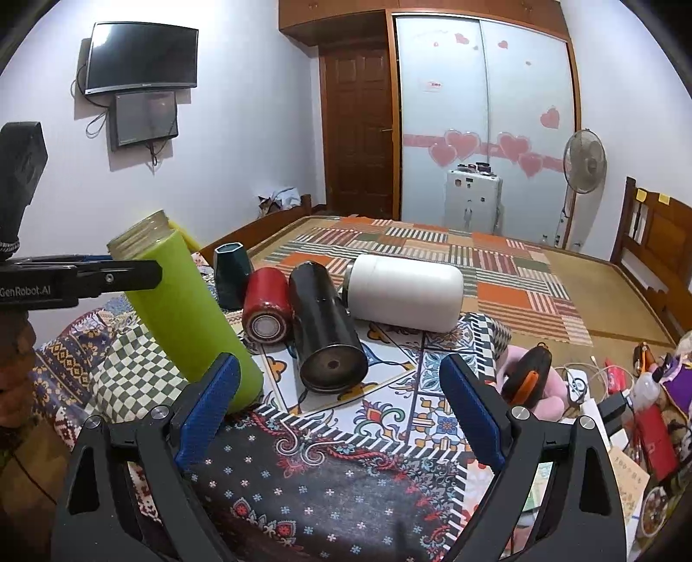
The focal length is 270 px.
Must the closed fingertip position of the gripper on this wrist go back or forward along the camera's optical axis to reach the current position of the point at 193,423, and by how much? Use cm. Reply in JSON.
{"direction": "back", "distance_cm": 6.2}

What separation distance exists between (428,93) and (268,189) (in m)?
1.52

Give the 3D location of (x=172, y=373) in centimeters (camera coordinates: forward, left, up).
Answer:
(26.1, 19.5, -10.2)

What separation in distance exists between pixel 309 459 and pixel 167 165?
1549 millimetres

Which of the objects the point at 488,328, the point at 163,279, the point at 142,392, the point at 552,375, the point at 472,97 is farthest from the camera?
the point at 472,97

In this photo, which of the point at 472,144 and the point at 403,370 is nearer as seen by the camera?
the point at 403,370

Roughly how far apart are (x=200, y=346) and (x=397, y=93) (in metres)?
2.15

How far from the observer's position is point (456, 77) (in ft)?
4.53

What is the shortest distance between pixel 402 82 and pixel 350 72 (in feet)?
2.95

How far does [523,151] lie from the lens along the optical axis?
1454 millimetres

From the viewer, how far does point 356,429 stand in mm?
207

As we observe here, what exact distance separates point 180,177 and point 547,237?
2.64 m

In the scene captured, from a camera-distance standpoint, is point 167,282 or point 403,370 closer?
point 167,282

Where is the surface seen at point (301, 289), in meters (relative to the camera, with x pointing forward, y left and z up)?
(0.310, 0.042, -0.003)

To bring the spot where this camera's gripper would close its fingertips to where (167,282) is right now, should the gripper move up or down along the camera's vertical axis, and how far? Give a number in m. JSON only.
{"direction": "up", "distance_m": 0.040}

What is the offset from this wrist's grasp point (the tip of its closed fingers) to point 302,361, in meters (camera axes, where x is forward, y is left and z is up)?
(0.091, 0.032, -0.026)

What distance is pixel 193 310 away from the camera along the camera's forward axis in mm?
165

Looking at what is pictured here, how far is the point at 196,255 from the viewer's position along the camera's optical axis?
81.1 centimetres

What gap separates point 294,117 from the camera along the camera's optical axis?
2184 millimetres

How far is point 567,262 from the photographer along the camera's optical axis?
2.991 feet

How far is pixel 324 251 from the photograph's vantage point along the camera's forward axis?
1.04 meters

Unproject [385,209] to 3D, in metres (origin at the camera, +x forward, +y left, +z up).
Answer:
(2.706, -0.494, 0.821)

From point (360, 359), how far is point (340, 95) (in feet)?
9.50

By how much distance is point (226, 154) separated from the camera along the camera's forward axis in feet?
5.08

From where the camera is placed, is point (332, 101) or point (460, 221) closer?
point (460, 221)

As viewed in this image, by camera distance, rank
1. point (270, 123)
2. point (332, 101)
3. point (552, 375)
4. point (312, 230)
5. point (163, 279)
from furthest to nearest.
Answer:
point (332, 101) → point (270, 123) → point (312, 230) → point (552, 375) → point (163, 279)

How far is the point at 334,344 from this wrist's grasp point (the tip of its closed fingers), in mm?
88
